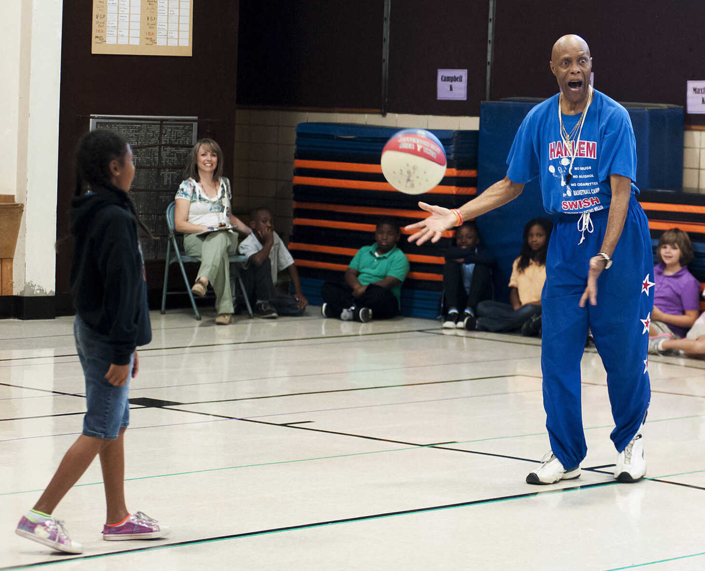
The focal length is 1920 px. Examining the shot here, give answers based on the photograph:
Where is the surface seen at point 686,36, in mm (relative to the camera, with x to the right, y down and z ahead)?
(2745, -2042, 15758)

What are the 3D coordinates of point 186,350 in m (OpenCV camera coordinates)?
(-1.19, 0.47, 13.83)

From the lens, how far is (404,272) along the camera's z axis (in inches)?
686

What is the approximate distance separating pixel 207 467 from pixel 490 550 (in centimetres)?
212

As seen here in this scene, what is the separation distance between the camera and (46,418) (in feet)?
32.3

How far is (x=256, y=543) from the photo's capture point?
6.68 m

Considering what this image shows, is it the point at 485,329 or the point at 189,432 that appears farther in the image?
the point at 485,329

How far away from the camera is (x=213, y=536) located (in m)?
6.81

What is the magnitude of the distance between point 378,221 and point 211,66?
6.94 feet

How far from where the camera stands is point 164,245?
17.3 meters

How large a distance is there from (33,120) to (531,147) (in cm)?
786

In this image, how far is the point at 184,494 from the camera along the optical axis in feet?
25.3

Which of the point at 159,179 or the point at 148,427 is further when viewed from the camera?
the point at 159,179

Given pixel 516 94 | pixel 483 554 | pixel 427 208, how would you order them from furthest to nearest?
pixel 516 94 → pixel 427 208 → pixel 483 554

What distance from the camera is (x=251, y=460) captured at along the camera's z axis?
8.71 metres

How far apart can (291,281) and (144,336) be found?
1201 cm

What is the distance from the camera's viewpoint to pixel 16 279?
51.5 feet

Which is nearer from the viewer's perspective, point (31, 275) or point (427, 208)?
point (427, 208)

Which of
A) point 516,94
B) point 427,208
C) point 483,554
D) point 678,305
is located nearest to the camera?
point 483,554

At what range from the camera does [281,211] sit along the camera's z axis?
20884 mm

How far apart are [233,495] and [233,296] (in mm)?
9828

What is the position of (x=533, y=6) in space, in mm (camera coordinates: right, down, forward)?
(1628, -2510, 17271)

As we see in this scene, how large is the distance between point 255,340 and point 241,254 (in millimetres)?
2273
